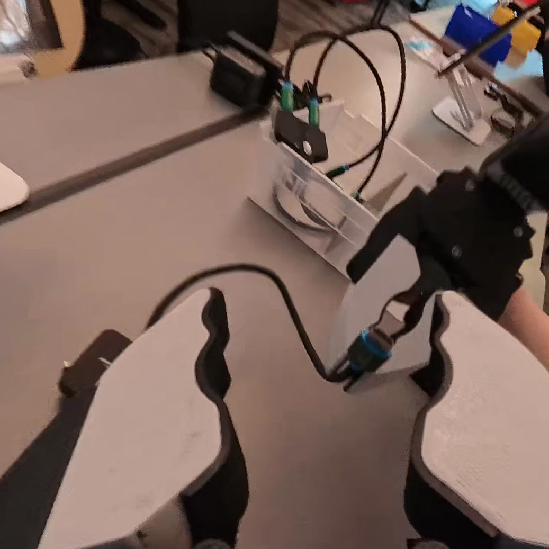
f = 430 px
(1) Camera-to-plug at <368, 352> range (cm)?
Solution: 20.8cm
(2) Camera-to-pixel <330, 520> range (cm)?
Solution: 33.4cm
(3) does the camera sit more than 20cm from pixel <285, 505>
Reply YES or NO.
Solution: YES
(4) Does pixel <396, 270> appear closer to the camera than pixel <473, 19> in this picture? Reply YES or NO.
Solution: YES
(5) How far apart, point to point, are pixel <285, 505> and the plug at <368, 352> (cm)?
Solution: 19.9cm
